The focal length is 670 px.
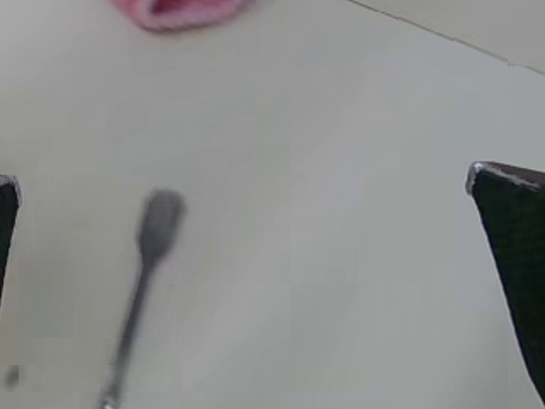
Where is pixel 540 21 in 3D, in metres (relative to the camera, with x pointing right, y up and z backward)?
(0.122, 0.084, -0.317)

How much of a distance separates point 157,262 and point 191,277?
1.4 centimetres

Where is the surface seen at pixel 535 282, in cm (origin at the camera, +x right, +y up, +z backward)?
(3.3, -1.0, -9.2)

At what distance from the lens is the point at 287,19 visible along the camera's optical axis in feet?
1.046

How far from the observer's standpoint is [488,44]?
1.014 ft

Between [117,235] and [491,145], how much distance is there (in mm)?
150

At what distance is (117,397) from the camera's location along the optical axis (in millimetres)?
217

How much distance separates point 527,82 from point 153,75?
16.1 centimetres

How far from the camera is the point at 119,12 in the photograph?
1.065ft

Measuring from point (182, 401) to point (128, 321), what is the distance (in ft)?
0.111

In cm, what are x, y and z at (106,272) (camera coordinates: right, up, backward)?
(-6.1, -2.5, -24.2)

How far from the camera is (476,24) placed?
317mm

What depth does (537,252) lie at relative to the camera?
0.091 meters

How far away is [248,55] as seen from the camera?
0.305m

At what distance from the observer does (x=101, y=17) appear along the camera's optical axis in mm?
323

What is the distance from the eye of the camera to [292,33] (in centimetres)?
31.3
